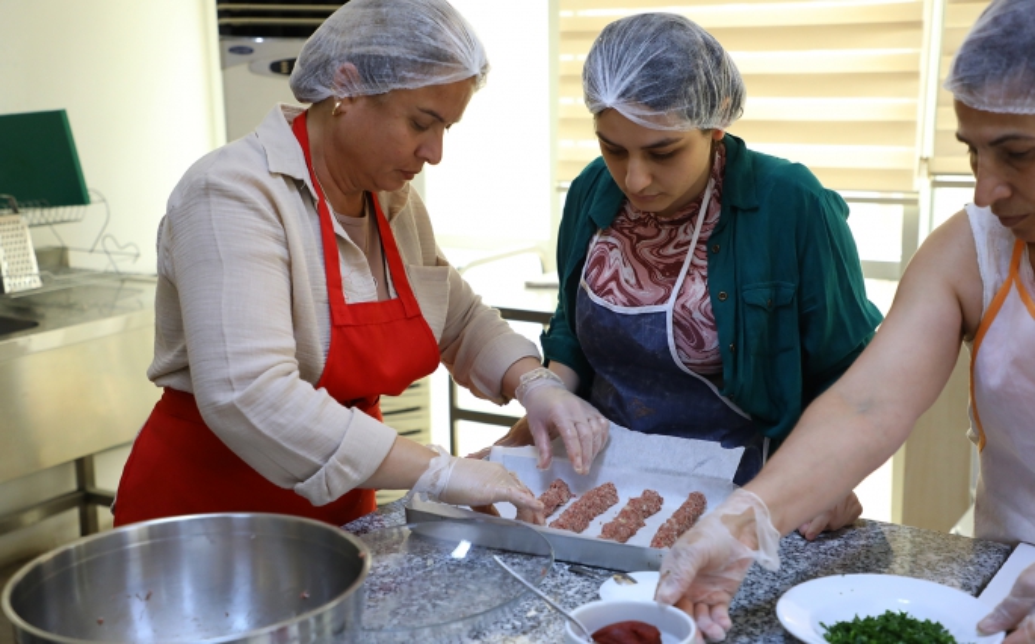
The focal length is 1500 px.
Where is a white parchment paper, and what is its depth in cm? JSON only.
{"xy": [630, 473], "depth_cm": 221.2}
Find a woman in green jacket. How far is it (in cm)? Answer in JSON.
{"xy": [698, 259], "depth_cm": 231.6}
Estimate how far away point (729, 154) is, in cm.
234.7
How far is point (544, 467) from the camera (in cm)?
225.5
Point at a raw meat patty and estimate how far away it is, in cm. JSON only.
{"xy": [632, 517], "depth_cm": 208.0}
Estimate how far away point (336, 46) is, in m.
2.163
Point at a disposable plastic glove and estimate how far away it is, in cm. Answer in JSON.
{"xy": [473, 484], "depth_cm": 203.0}
